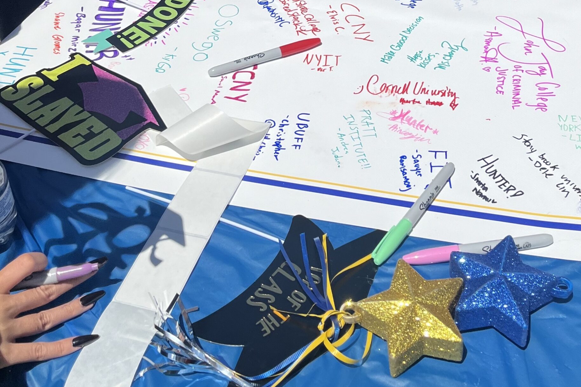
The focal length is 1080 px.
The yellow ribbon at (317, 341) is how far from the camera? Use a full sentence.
Relative to the camera, the yellow ribbon at (317, 341) sits at a depth of 91.4 centimeters.

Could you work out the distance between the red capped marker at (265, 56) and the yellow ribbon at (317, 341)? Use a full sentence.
Taking depth into account, the red capped marker at (265, 56) and the yellow ribbon at (317, 341) are 36.4 centimeters apart.

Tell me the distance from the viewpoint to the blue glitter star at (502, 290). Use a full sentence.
Along the camera's viewing axis, the blue glitter star at (502, 290) is 91.2 centimeters out.

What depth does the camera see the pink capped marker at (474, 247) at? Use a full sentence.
The range from the camera to the pink capped marker at (474, 247) is 96.9 centimeters.

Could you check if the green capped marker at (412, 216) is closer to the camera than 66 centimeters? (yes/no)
no

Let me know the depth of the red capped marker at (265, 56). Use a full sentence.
The distance from the camera to the red capped marker at (265, 56) is 117.5 centimeters.

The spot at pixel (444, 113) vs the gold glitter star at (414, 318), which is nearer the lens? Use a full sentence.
Of the spot at pixel (444, 113) and the gold glitter star at (414, 318), the camera is closer to the gold glitter star at (414, 318).

